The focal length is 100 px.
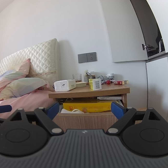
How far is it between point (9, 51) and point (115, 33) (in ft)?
4.812

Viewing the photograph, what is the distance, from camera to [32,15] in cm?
94.4

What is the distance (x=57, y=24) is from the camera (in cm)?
89.7

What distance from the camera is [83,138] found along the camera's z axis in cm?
5.1

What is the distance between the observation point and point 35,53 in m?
0.840

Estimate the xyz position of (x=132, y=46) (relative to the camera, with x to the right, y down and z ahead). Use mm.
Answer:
(448, -342, 747)

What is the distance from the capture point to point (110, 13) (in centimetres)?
75.0

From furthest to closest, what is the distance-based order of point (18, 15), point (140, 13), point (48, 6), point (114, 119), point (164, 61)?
point (18, 15) > point (48, 6) > point (140, 13) > point (164, 61) > point (114, 119)

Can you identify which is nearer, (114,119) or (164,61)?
(114,119)

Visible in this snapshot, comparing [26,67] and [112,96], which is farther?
[26,67]

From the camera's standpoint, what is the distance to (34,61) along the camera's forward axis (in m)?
0.840

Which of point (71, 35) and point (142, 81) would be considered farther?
point (71, 35)

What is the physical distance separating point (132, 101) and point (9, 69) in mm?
1413

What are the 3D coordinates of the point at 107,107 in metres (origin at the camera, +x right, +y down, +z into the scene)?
(0.113, 0.114, 0.448)

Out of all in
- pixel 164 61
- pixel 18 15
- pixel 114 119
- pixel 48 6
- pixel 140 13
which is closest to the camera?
pixel 114 119

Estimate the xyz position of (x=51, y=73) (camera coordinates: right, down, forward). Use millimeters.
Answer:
(-283, -91, 814)

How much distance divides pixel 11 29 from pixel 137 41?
180.3cm

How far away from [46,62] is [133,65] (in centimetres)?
79.5

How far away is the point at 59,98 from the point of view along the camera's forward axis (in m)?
0.523

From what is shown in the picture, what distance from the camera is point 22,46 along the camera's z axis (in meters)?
1.009

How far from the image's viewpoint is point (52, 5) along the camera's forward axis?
0.878m

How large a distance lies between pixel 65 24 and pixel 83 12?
240mm

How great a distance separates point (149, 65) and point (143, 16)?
536mm
